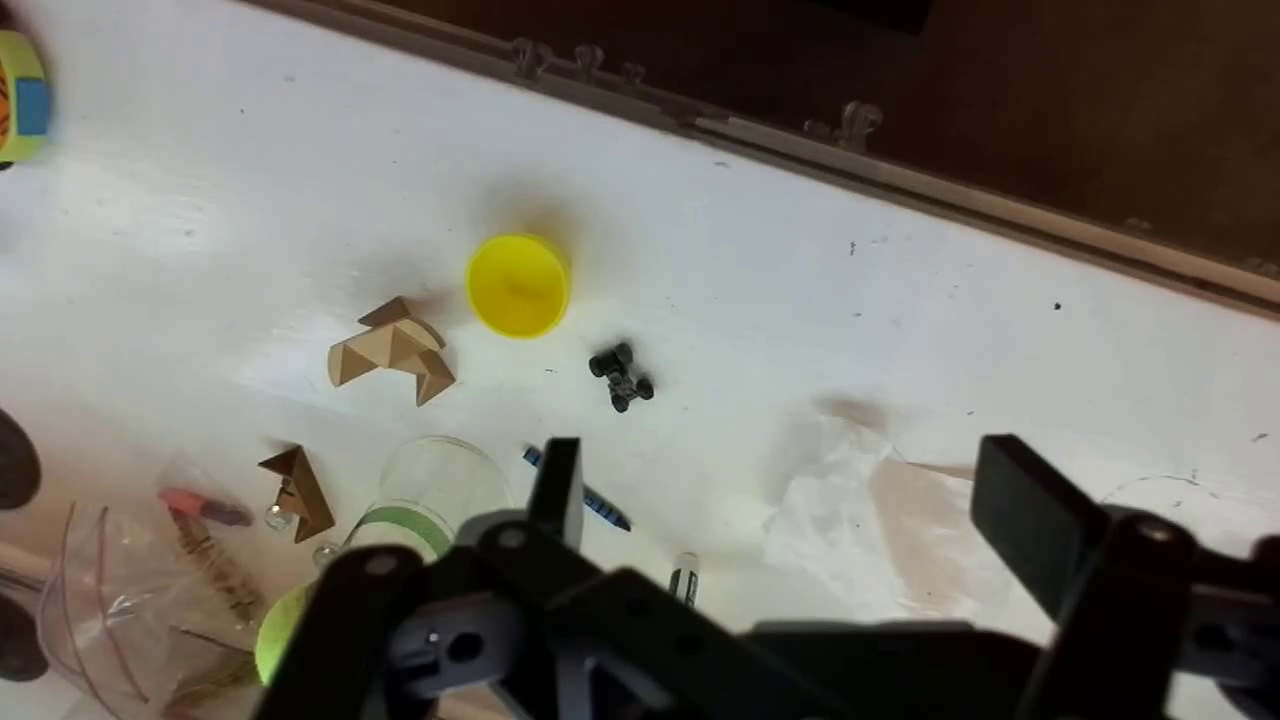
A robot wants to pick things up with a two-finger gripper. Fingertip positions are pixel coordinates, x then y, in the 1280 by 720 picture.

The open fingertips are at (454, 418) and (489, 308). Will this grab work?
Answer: No

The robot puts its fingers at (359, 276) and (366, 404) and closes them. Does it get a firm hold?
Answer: Yes

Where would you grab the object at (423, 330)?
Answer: [[379, 385], [417, 296]]

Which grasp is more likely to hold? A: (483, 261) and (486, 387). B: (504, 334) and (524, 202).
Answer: B

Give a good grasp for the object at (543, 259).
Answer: [[482, 222], [574, 329]]

